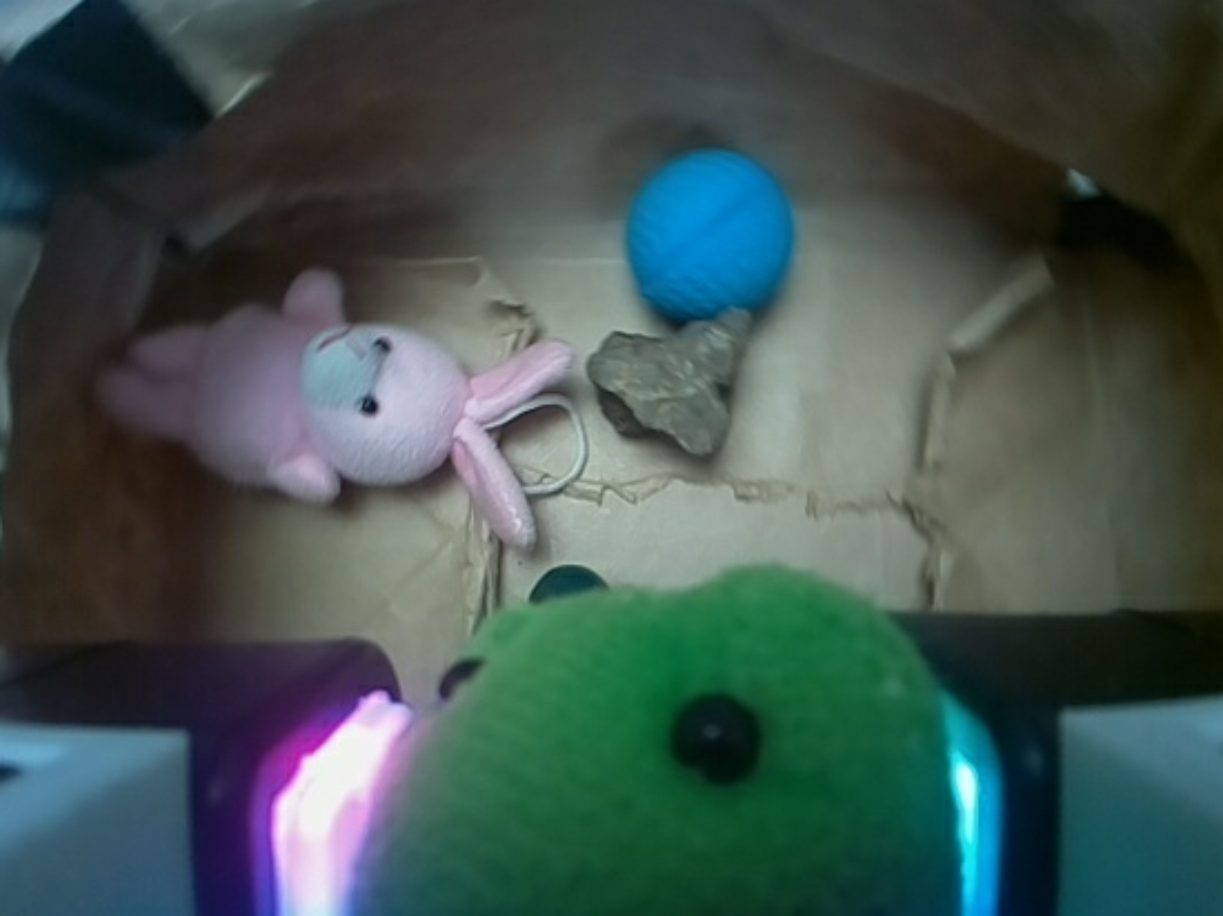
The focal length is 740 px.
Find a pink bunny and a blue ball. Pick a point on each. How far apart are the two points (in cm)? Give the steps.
Pink bunny: pixel (292, 401), depth: about 16.6 cm
Blue ball: pixel (710, 218), depth: about 16.0 cm
Difference across the image: about 10.2 cm
Depth difference = 16.6 - 16.0 = 0.6 cm
Distance = sqrt(difference across the image^2 + depth difference^2) = sqrt(10.2^2 + 0.6^2) = 10.2 cm
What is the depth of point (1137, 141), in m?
0.123
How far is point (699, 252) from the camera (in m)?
0.162
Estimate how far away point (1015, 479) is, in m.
0.181
